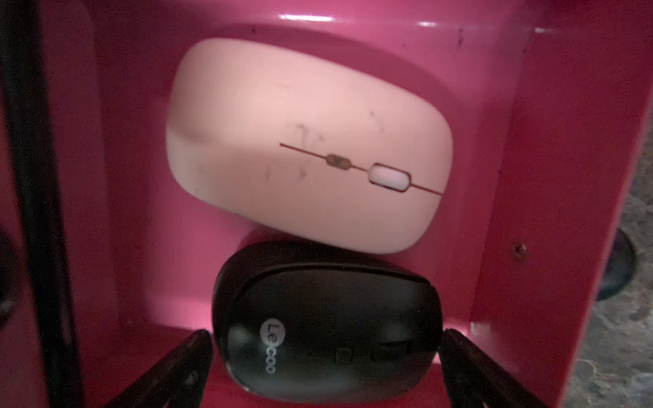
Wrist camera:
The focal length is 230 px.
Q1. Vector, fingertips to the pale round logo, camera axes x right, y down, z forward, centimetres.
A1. (-1.9, -1.0, -1.3)

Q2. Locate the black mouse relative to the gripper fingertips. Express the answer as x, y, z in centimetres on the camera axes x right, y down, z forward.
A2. (0.1, -1.3, -1.2)

